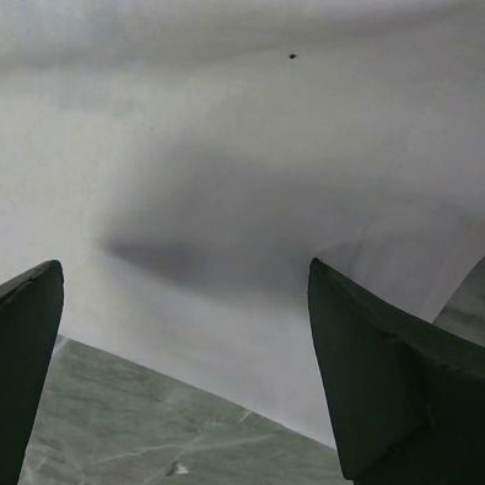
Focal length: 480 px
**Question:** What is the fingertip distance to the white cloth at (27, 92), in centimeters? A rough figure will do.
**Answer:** 7

